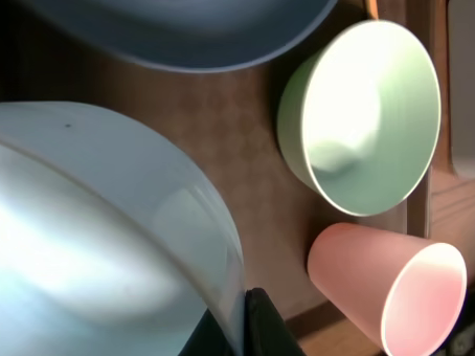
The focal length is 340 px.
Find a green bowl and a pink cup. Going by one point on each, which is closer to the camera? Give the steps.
Green bowl: at (359, 114), depth ≈ 25.8 cm
Pink cup: at (389, 274), depth ≈ 19.1 cm
Compare the depths: 19.1 < 25.8
Answer: pink cup
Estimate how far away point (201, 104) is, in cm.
20.6
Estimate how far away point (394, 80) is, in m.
0.245
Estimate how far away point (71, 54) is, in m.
0.171
